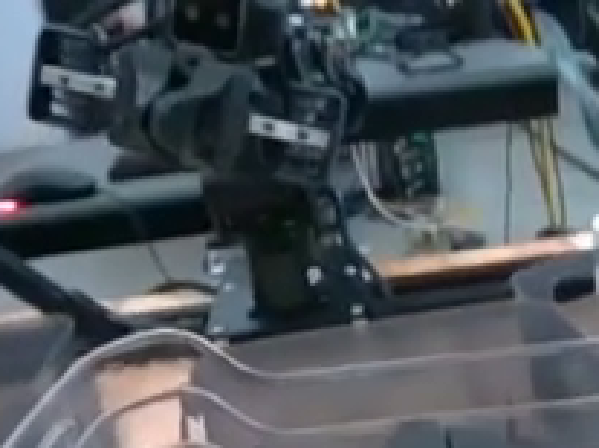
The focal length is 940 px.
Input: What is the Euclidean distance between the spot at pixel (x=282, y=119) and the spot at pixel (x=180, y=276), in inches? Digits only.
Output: 18.6
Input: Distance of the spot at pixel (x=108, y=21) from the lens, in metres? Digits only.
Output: 0.595
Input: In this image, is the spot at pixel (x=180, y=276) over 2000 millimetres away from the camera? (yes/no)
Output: no
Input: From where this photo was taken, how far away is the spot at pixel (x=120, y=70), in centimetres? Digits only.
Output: 53.9
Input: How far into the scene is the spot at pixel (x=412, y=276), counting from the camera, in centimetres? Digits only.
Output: 80.0
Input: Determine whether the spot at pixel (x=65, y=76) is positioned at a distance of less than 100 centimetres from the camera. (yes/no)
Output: yes
